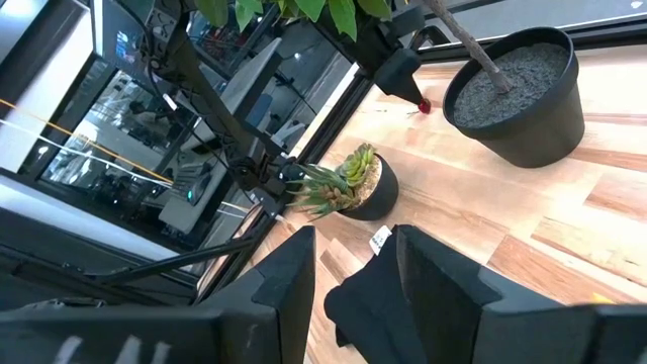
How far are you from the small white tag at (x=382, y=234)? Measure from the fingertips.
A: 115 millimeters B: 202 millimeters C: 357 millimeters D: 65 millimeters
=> C
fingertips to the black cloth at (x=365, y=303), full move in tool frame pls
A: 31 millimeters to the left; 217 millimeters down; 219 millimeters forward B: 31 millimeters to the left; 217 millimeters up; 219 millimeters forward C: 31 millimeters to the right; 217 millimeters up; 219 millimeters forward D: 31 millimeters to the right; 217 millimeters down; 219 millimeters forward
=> D
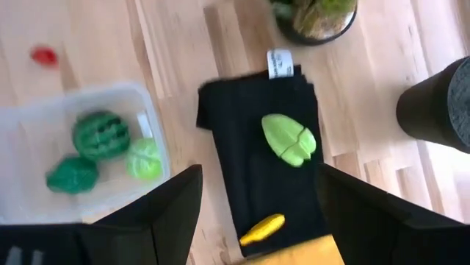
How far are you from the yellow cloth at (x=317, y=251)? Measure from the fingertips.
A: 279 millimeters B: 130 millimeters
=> A
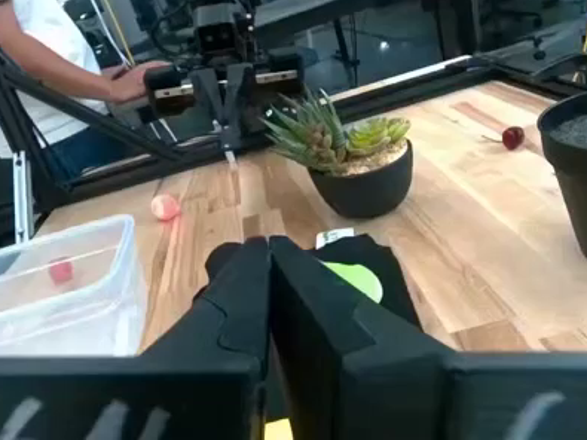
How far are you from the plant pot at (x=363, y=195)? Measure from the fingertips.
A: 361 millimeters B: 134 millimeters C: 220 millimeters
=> A
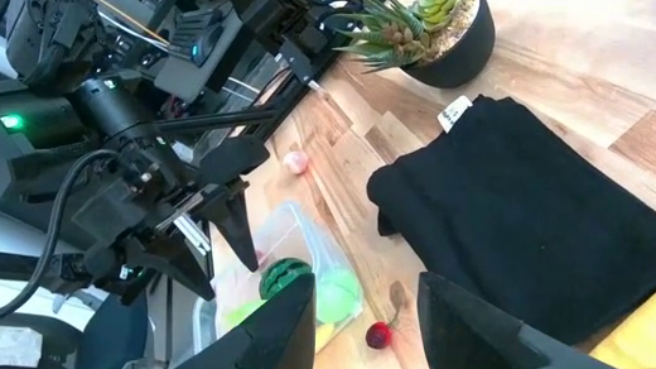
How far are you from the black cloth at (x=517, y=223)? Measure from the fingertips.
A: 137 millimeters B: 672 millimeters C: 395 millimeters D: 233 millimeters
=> D
